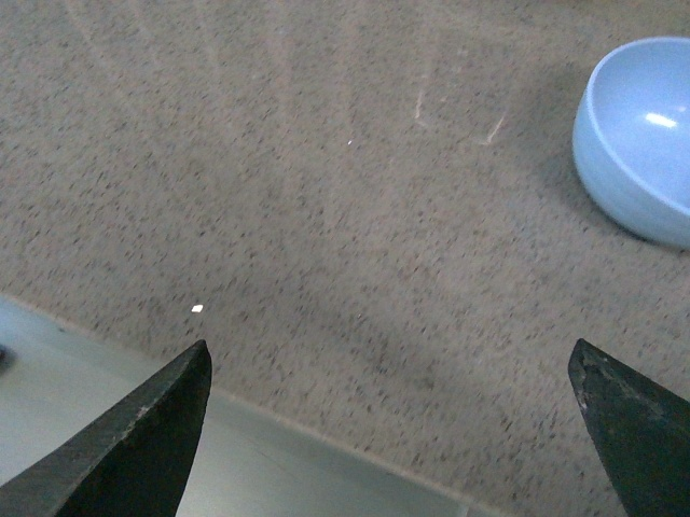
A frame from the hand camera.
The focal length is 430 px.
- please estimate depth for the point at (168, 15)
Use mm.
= 337
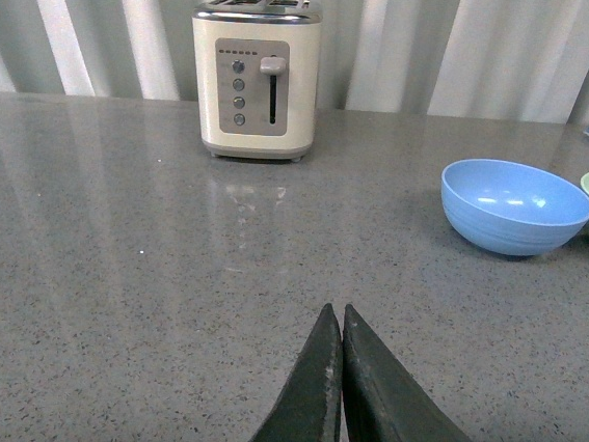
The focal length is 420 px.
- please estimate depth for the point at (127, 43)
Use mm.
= 763
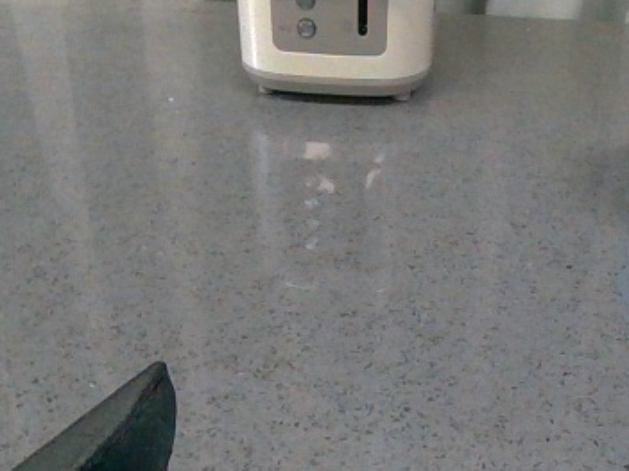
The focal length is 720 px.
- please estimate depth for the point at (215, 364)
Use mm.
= 320
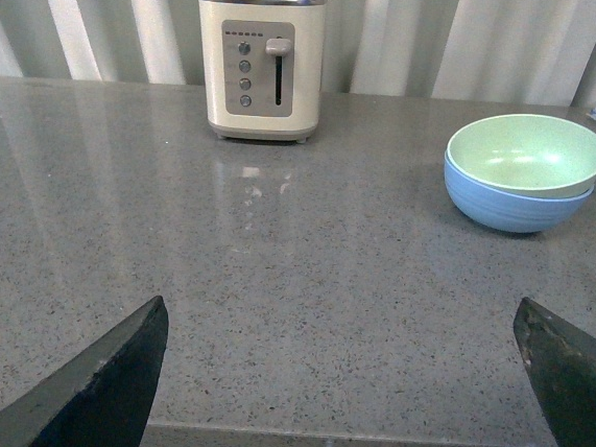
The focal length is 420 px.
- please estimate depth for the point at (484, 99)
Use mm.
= 802
